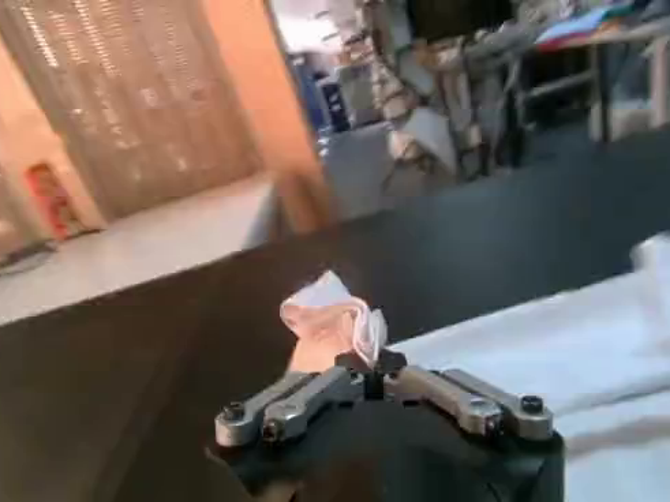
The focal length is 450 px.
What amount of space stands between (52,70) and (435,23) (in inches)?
65.94

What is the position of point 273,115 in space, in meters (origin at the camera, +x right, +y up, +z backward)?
(-0.160, 0.355, -1.189)

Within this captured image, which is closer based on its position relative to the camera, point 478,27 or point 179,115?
point 179,115

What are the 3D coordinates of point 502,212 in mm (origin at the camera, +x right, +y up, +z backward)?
(202, 47, -533)

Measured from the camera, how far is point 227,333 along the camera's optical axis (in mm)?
480

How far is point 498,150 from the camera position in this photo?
2426 mm

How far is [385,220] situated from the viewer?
63.0 centimetres

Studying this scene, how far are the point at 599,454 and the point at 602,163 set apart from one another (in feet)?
1.52

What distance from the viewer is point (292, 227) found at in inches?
50.26

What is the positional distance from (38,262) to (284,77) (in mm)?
759

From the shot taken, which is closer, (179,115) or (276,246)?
(276,246)

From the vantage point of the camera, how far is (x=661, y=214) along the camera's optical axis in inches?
16.22

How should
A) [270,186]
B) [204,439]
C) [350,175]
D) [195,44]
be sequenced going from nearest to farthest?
[204,439]
[270,186]
[195,44]
[350,175]

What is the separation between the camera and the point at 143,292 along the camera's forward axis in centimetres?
68.0

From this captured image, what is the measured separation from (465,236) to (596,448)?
1.009 ft

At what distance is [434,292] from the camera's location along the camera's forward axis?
0.42m

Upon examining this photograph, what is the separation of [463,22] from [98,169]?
1.74 meters

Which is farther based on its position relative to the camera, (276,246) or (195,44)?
(195,44)

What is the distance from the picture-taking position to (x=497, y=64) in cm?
220.7

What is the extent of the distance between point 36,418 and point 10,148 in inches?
49.74

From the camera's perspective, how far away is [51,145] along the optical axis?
4.435ft

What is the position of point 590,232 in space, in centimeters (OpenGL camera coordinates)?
(24.8, 1.8, -42.7)

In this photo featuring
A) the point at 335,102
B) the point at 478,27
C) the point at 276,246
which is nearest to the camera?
the point at 276,246
